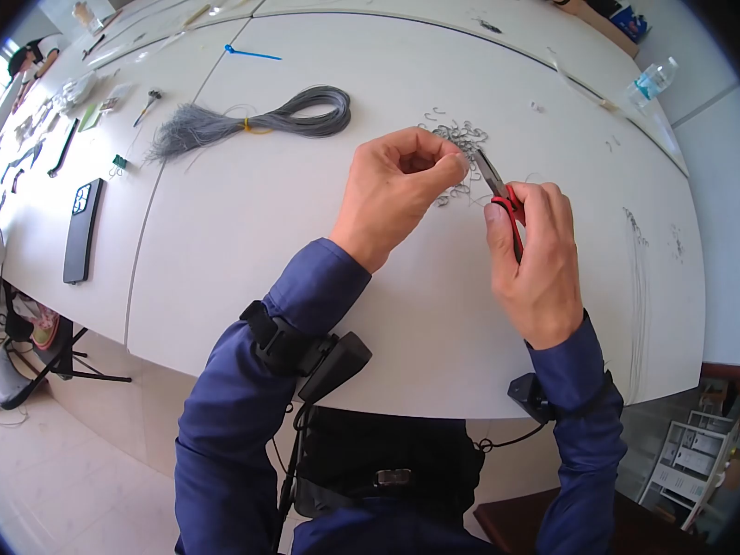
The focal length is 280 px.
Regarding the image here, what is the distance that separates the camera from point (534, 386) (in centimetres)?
23.1

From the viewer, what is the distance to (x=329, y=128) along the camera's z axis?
288 mm

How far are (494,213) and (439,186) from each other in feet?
0.171

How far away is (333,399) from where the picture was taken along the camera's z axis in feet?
0.846

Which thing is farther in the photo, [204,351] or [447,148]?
[204,351]

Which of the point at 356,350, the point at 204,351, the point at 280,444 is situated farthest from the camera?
the point at 280,444

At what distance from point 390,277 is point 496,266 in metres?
0.099

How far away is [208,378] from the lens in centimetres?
19.7

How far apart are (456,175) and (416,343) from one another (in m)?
0.153

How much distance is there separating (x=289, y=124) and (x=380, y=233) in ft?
0.654

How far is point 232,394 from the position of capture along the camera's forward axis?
188mm

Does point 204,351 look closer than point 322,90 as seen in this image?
Yes

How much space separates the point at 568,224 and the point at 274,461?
29.22 inches

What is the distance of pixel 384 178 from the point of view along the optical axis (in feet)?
0.630

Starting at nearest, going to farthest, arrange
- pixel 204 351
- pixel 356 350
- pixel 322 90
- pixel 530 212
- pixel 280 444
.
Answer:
pixel 530 212
pixel 356 350
pixel 204 351
pixel 322 90
pixel 280 444

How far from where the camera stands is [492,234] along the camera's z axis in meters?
0.201

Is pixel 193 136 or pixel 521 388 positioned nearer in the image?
pixel 521 388

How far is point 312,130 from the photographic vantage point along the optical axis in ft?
0.941

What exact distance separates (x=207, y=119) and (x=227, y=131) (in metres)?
0.057

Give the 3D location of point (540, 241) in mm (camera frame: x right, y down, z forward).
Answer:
(121, -27, 173)

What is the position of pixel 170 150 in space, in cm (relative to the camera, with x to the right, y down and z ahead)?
(-25.9, -17.2, 27.7)

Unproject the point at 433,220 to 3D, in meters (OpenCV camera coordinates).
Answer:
(0.065, -0.060, 0.284)

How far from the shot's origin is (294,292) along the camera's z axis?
195 millimetres
